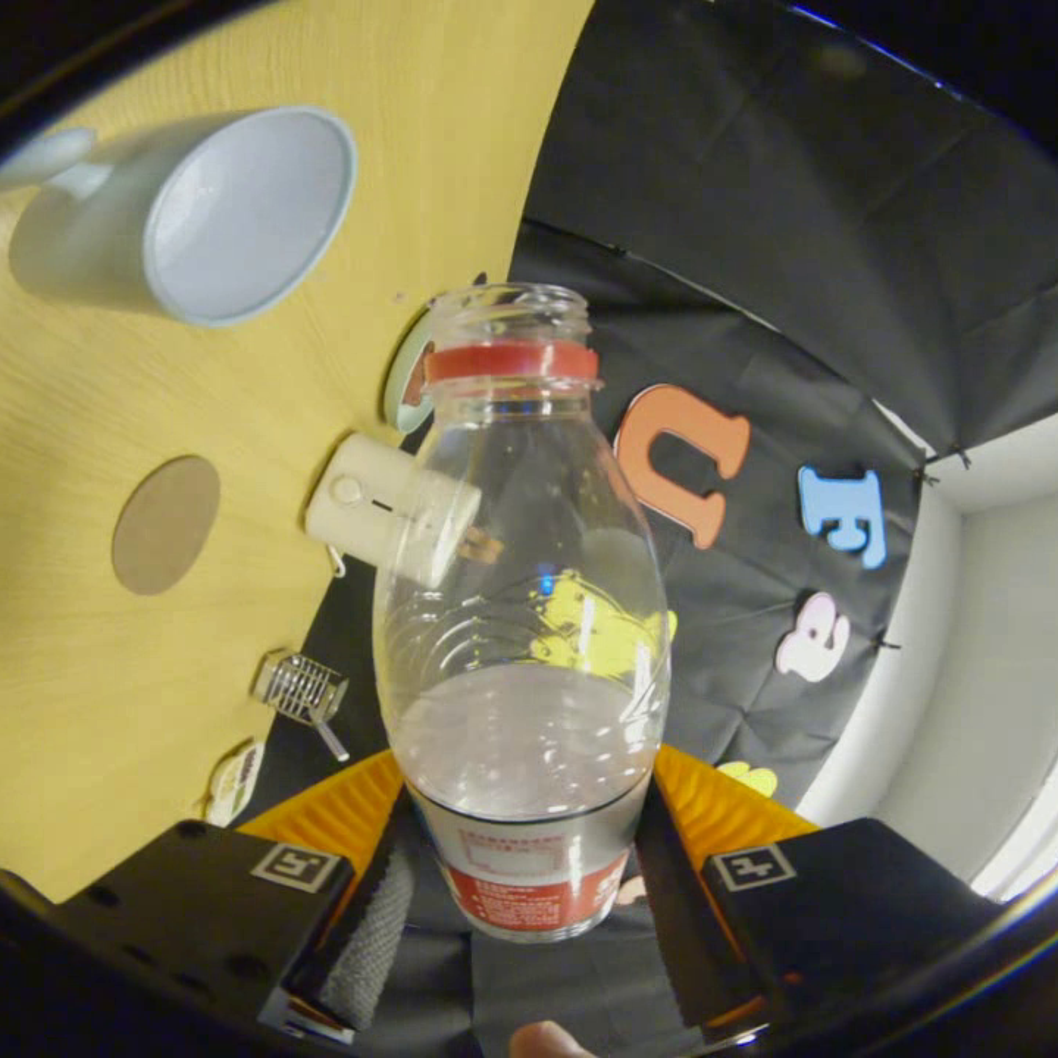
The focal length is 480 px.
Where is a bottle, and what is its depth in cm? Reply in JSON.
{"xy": [517, 619], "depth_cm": 8.4}
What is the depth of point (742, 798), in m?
0.09
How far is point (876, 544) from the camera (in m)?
1.14
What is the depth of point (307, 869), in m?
0.06
